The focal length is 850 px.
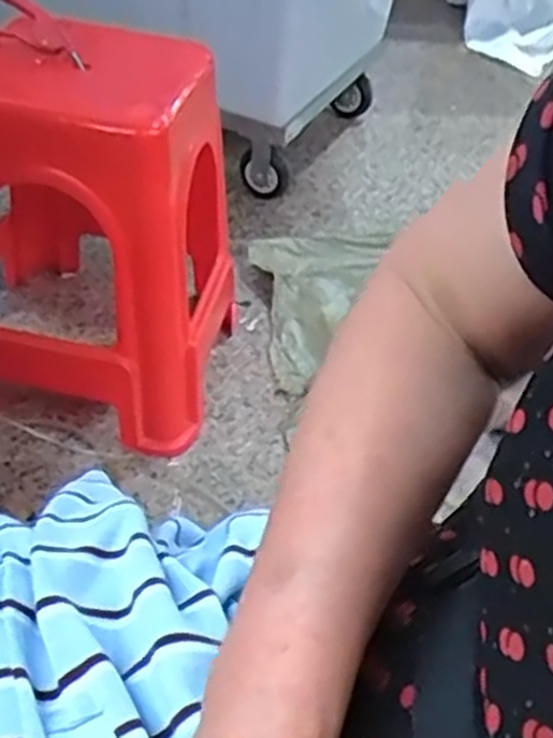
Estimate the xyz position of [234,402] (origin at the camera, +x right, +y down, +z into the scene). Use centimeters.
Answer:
(-7.2, 5.8, 145.4)

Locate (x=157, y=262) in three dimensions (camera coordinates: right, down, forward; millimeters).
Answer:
(-168, -148, 1205)

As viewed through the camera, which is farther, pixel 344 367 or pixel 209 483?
pixel 209 483

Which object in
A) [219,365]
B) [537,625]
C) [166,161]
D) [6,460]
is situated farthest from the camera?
[219,365]

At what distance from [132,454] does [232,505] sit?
0.19 metres

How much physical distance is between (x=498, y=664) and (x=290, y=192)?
183.7cm

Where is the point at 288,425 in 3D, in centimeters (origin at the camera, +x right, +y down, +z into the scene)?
(1.9, 9.6, 141.9)

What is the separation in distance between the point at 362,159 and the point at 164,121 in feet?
3.83

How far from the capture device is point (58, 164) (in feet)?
3.73

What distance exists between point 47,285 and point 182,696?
141.7 cm

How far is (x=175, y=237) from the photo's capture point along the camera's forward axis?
1211mm

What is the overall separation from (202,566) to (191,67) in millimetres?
960

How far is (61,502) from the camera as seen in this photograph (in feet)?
1.44

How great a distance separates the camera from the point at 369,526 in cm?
29.0

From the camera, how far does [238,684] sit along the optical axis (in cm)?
26.2

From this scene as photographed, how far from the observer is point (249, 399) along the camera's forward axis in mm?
1462

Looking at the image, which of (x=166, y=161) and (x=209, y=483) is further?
(x=209, y=483)

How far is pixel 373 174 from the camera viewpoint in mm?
2119

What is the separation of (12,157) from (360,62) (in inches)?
46.03

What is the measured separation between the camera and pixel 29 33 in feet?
3.91

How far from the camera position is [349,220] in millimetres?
1938

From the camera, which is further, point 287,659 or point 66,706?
point 66,706

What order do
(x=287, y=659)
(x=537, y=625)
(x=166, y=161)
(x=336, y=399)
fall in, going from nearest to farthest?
(x=537, y=625)
(x=287, y=659)
(x=336, y=399)
(x=166, y=161)
